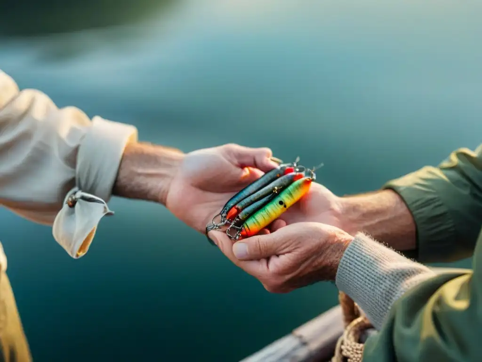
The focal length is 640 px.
The actual length of the fishing lure seen at (254,188) is close to 0.10m.
Measured from the camera, the orange lure seen at (276,207) is 0.55m away.
